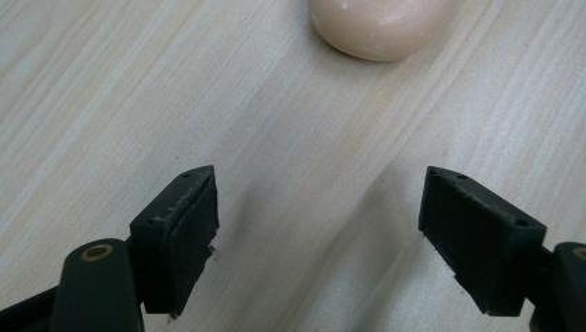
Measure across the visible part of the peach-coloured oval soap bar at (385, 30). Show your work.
Actual span ≈ 4.3 cm
Edges: (318, 30), (437, 30)
Span in pixels = 437 - 318 = 119 px
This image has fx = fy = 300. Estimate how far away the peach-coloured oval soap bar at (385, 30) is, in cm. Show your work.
Distance from the camera = focal length · actual span / span in pixels = 300 · 4.3 / 119 = 10.8 cm
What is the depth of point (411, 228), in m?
0.117
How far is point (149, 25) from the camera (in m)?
0.132
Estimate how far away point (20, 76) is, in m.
0.132
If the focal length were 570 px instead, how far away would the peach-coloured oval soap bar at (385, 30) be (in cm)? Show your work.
Distance from the camera = focal length · actual span / span in pixels = 570 · 4.3 / 119 = 20.6 cm
